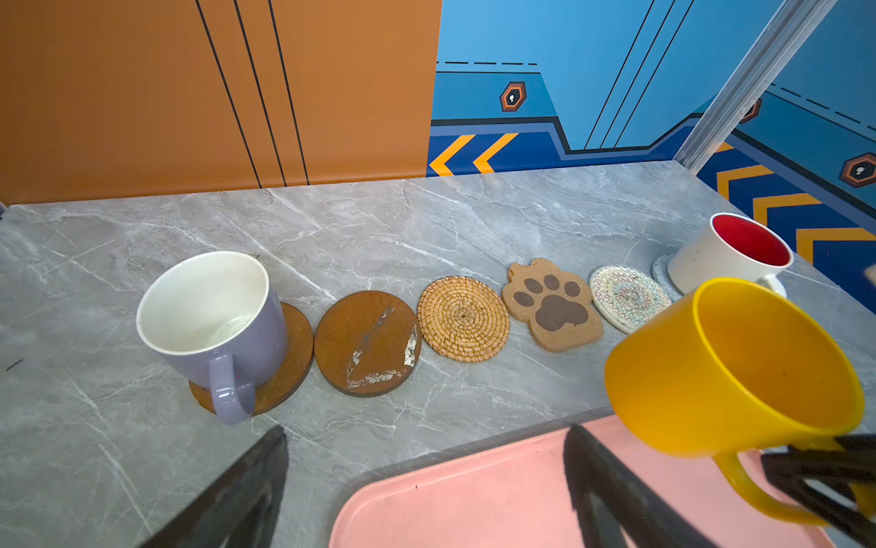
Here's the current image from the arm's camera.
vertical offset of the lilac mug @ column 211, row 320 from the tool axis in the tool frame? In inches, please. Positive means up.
-3.2

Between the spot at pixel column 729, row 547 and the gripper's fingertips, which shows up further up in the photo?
The gripper's fingertips.

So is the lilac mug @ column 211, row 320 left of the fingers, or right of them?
left

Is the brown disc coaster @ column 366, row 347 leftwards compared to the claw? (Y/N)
Y.

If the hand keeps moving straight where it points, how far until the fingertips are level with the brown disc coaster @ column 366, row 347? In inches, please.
7.2

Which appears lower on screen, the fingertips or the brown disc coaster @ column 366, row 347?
The fingertips.

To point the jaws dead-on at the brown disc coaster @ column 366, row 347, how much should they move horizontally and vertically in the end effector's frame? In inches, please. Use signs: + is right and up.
[-2.3, -4.6]

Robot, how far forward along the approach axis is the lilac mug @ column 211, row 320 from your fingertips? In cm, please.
17.5

